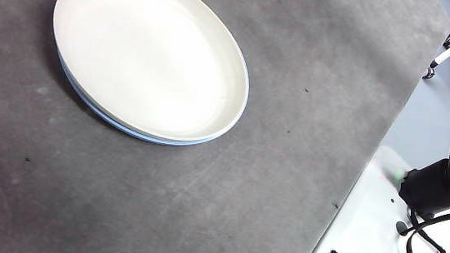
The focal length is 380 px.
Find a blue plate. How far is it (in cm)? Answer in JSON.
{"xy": [94, 110], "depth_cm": 34.5}
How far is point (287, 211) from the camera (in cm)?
41.8
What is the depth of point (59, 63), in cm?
36.0
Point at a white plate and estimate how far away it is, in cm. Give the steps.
Location: (150, 54)
Edges: (60, 59), (244, 59)
Size in the image = 244 - 60 = 184 px
Real size ≈ 20.0 cm
Distance from the camera = focal length · real size / size in the image = 380 · 20.0 / 184 = 41.3 cm
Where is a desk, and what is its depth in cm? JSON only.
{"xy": [207, 214], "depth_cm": 37.3}
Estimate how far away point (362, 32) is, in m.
0.626
